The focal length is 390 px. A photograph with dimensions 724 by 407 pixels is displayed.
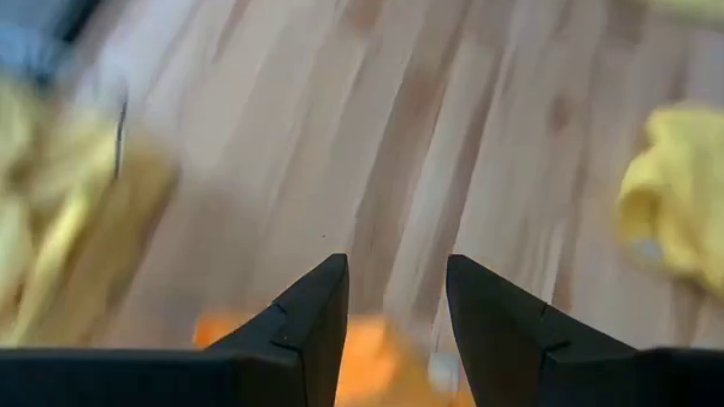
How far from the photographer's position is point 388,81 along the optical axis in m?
0.381

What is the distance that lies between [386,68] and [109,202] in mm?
265

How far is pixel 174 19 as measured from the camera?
0.401 meters

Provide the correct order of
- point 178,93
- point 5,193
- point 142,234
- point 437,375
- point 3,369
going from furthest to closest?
point 178,93 → point 142,234 → point 437,375 → point 5,193 → point 3,369

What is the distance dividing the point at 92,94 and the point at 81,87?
1.4 centimetres

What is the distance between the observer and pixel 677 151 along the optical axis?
1.066 ft

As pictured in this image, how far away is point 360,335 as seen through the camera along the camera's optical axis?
0.292 meters

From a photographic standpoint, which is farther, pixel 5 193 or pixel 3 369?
pixel 5 193

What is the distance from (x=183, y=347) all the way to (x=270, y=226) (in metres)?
0.116

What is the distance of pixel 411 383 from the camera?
27.6cm

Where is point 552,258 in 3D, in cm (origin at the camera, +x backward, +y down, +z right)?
(-32.9, 4.7, 16.2)

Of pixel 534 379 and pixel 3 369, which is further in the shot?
pixel 534 379

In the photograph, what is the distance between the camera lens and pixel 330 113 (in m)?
0.369

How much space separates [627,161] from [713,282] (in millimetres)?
119

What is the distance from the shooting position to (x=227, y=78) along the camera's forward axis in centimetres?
38.0

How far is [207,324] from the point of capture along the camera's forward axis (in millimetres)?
307

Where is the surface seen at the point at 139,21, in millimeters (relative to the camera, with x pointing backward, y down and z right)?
(-400, -187, -228)
